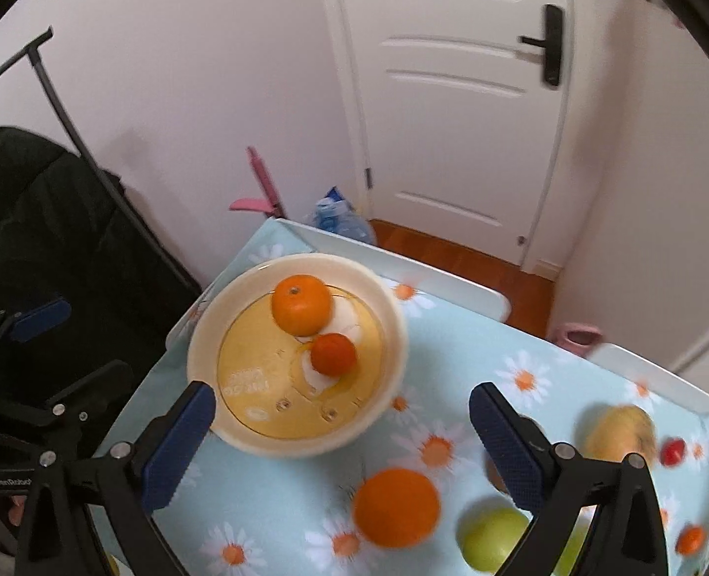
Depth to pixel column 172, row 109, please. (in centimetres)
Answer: Approximately 52.2 centimetres
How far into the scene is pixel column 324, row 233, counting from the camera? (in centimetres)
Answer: Approximately 32.1 centimetres
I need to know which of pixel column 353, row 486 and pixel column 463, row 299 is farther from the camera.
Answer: Pixel column 463, row 299
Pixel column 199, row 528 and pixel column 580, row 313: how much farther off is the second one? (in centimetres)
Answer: Approximately 55.3 centimetres
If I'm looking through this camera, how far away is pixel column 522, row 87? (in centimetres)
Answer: Approximately 68.1 centimetres
